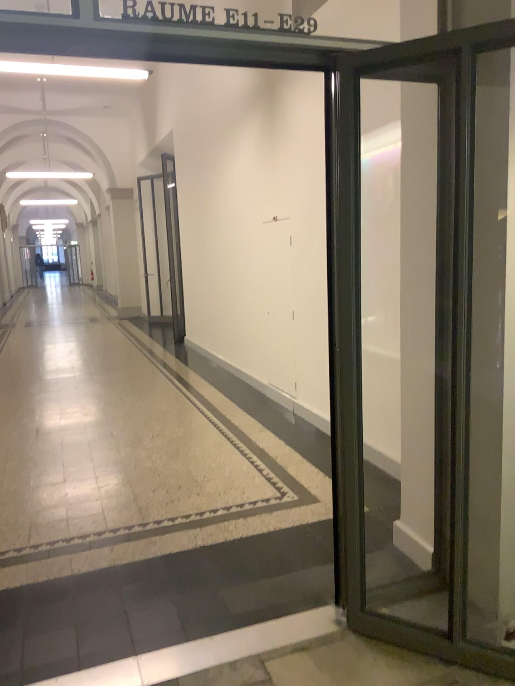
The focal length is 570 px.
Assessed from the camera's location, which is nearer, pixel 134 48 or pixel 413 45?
pixel 134 48

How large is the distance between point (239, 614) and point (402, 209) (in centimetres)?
170

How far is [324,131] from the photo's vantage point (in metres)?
2.01

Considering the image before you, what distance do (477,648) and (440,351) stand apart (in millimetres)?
1098

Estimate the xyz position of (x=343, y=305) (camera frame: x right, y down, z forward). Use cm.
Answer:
(31, -11, 204)

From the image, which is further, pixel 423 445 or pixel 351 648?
pixel 351 648

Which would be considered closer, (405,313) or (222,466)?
(405,313)

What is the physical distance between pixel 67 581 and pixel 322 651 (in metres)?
1.20

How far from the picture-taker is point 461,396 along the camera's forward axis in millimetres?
1897

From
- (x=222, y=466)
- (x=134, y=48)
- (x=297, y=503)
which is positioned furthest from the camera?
(x=222, y=466)

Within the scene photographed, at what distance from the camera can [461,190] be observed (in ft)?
6.06

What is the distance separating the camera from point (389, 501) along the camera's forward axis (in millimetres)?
2990

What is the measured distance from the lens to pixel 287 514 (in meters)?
3.20

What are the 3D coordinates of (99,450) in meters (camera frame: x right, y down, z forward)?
(-1.20, 0.87, 4.34)

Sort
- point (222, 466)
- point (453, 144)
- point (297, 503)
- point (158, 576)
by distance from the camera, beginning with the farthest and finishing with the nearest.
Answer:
point (222, 466)
point (297, 503)
point (158, 576)
point (453, 144)

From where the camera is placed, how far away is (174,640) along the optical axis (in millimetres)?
2188

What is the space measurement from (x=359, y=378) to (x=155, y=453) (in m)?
2.52

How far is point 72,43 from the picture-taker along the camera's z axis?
5.67 feet

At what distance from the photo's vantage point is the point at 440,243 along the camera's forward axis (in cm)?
185

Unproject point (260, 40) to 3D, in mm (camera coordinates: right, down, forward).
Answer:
(13, -986, 1902)

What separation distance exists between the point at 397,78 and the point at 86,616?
242 cm

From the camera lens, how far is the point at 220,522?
10.3 feet

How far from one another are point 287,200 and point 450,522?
11.2 feet
